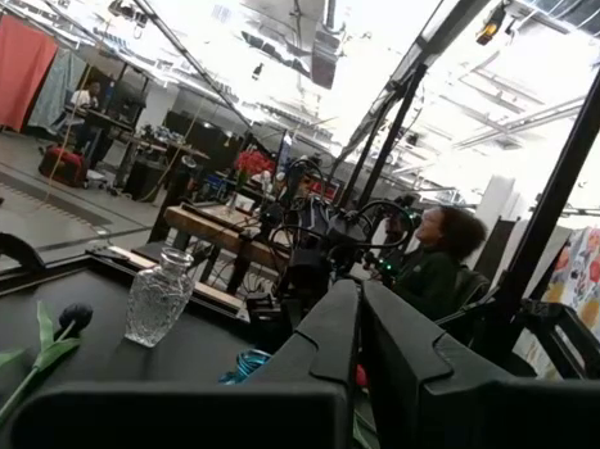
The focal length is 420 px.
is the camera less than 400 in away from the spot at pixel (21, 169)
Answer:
Yes
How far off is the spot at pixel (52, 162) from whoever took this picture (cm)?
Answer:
Roughly 503.7 cm
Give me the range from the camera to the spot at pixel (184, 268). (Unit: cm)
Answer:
Roughly 59.9 cm
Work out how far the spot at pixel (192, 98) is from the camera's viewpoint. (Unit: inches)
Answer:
Roughly 214.2 in
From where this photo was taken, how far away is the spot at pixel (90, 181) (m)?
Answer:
Roughly 5.261 m
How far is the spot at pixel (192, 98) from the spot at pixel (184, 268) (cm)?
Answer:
Roughly 526.9 cm
